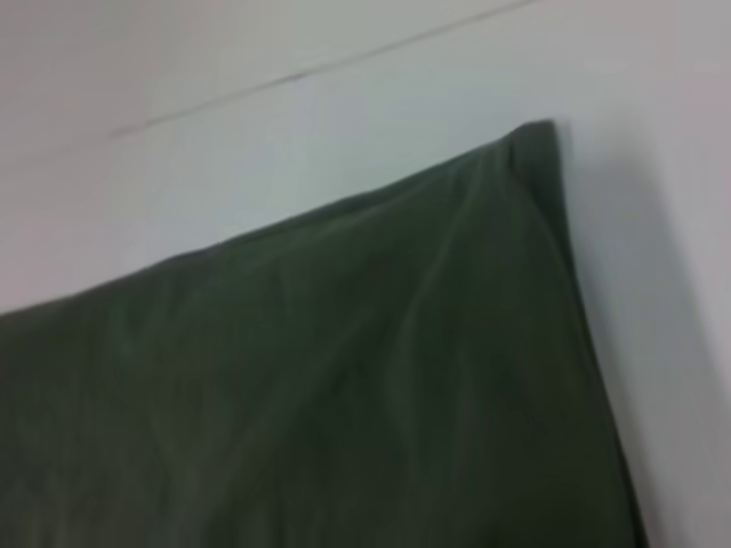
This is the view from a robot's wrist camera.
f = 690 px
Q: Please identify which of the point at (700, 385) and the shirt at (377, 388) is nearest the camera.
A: The point at (700, 385)
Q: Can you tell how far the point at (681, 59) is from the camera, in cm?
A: 28.3 centimeters
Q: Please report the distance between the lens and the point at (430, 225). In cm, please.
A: 30.5 centimeters
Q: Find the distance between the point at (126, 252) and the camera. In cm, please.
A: 42.0 centimeters
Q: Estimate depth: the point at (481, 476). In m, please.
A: 0.242 meters
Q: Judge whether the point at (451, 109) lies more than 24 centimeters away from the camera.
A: Yep
